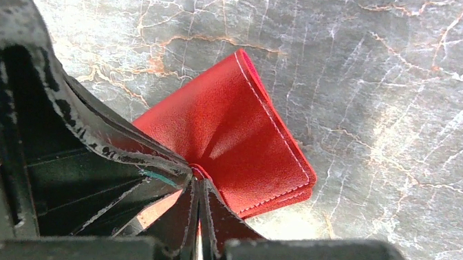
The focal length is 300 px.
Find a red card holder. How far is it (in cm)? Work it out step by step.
Location: (215, 122)
Opposite edges: (187, 84), (268, 210)
Span in pixels = √((268 - 187)² + (210 - 84)²) = 150 px
True span ≈ 7.6 cm
Distance from the camera = focal length × true span / span in pixels = 300 × 7.6 / 150 = 15.2 cm
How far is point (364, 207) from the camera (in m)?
0.14
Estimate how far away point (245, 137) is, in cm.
14.1
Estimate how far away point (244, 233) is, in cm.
8.2
